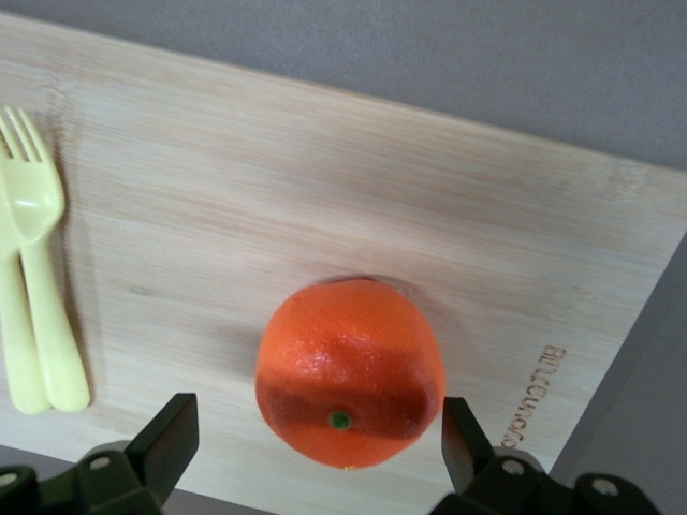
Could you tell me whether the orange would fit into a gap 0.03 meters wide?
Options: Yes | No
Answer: No
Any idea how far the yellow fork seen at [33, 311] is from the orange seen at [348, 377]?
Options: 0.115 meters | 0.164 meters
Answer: 0.164 meters
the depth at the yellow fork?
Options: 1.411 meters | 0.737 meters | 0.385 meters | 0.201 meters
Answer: 0.201 meters
